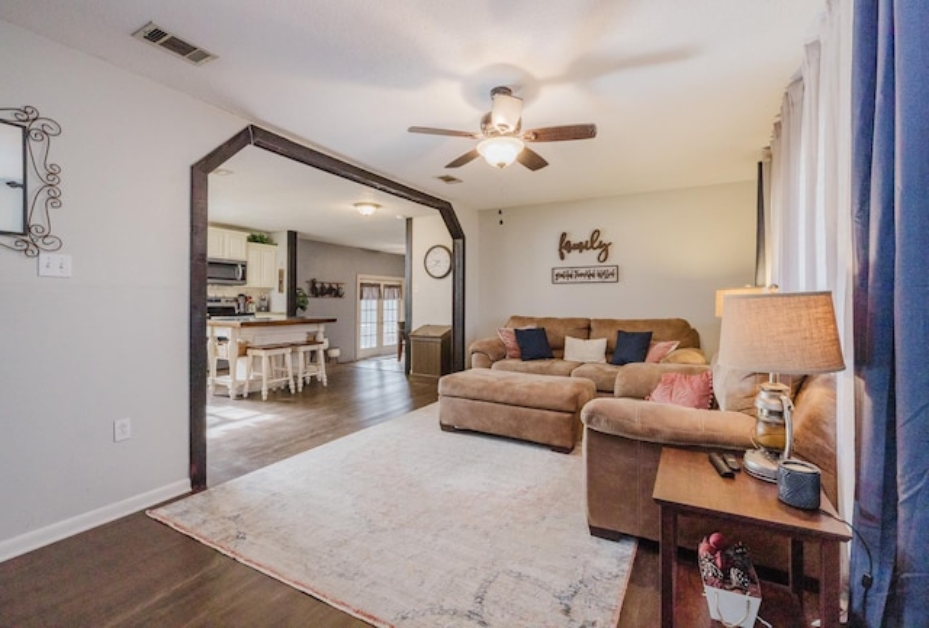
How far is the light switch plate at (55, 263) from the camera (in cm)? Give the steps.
Opposite edges: (37, 265), (72, 265)
Real span ≈ 17.3 cm
Apparent span = 72 − 37 = 35 px
Focal length ≈ 430 px
Depth = focal length × real span / apparent span = 430 × 17.3 / 35 = 212.5 cm
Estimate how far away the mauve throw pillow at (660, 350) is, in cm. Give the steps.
Opposite edges: (646, 362), (675, 341)
Real span ≈ 39.4 cm
Apparent span = √((675 − 646)² + (362 − 341)²) = 36 px
Depth = focal length × real span / apparent span = 430 × 39.4 / 36 = 470.6 cm
